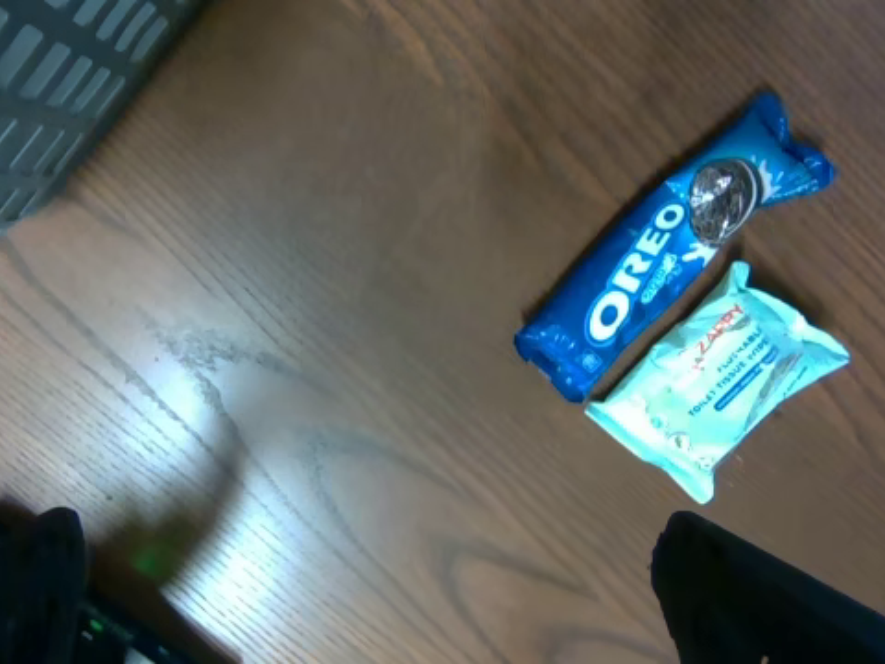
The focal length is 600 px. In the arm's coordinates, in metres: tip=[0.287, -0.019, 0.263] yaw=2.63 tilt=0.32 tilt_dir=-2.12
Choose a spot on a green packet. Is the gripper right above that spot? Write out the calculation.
Green packet: at (743, 353)
Spot straight below the gripper: (358, 326)
Error right in the image ~ 0.224 m
Error up in the image ~ -0.011 m
Image right, in the arm's axes = (cos(yaw), sin(yaw)) = (cos(2.63), sin(2.63)) = (-0.872, 0.490)
Image up, in the arm's axes = (-sin(yaw), cos(yaw)) = (-0.490, -0.872)
Move = error right * image right + error up * image up = 0.224 * (-0.872, 0.490) + (-0.011) * (-0.490, -0.872) = (-0.190, 0.119) m
New position = tip + move = (0.287, -0.019) + (-0.190, 0.119) = (0.097, 0.100) m
Distance to move = sqrt((-0.190)**2 + 0.119**2) = 0.224 m
Lined up (within 0.02 m)? 0.224 >= 0.02, so no
